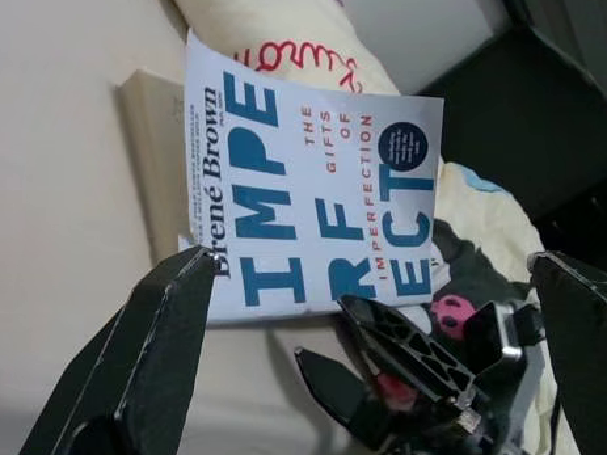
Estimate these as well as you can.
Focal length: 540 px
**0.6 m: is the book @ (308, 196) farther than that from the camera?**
No

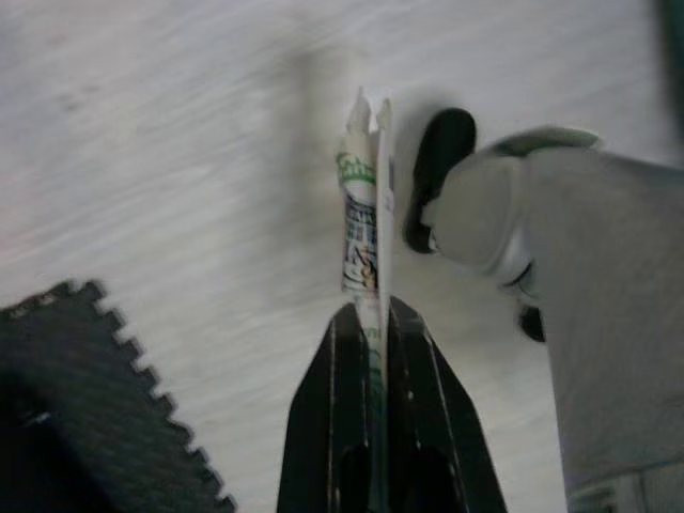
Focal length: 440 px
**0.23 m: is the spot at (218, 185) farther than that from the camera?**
Yes

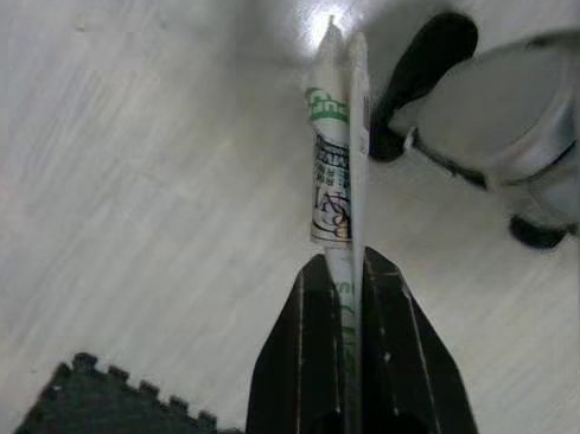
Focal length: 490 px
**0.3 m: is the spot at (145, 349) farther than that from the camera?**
Yes

